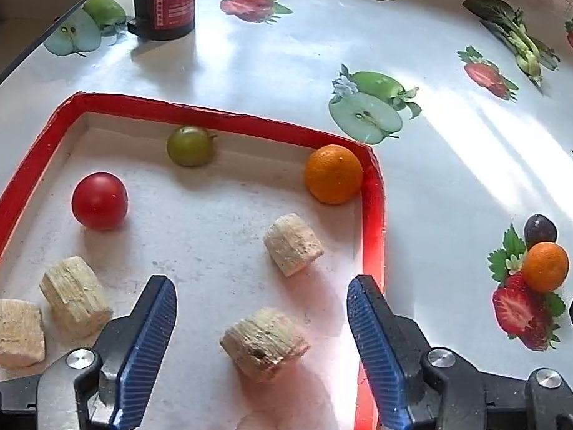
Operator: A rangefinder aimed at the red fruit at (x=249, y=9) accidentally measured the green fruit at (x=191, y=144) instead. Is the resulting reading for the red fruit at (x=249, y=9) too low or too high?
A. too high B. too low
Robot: B. too low
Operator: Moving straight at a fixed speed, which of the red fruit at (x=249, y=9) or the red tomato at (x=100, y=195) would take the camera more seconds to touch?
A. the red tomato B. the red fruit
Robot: B. the red fruit
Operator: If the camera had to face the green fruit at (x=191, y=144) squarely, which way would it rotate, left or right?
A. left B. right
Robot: A. left
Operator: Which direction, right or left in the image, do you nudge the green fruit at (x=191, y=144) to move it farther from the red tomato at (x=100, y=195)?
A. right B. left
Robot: A. right
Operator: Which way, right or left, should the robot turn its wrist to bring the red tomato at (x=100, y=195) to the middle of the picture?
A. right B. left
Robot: B. left
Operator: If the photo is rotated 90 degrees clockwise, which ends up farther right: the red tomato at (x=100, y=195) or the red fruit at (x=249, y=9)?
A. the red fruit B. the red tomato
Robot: A. the red fruit
